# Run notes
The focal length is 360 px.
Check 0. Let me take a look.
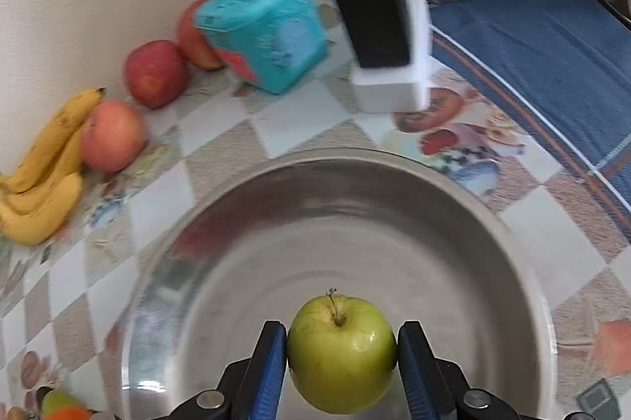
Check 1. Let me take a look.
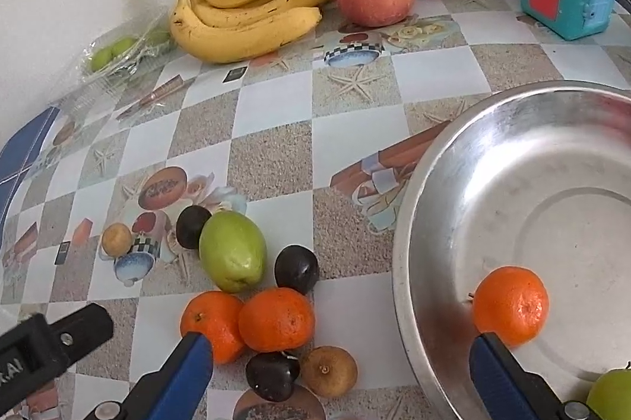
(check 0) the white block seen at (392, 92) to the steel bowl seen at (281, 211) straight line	0.109 m
